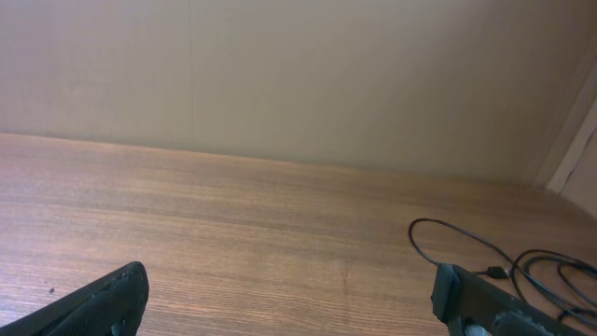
Pixel column 222, row 246 is how far from the camera? Measure in m. No need to be exact.

0.38 m

Pixel column 432, row 144 or pixel column 402, row 202, farther from camera?

pixel column 432, row 144

What's the depth of pixel column 51, row 34 in this frame? Measure in m. No need to be exact.

0.56 m

Report the depth difference of pixel column 392, row 190 with respect to pixel column 64, row 196. Measure in m. No need to be exact.

0.12 m

Measure pixel column 402, row 202 to pixel column 51, row 34, straight line. Measure in m. No need to be exact.

0.71 m

What's the camera depth reading for pixel column 457, row 96? Measure in m. No need to be exact.

0.59 m

Determine the distance from pixel column 457, row 96 to pixel column 64, row 196. Measure in m. No need to be exact.

0.70 m

